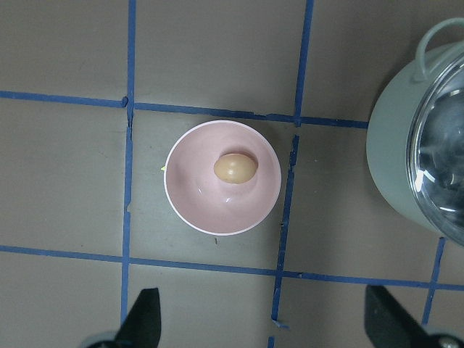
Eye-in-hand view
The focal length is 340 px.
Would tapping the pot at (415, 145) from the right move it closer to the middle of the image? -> yes
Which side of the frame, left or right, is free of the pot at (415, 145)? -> left
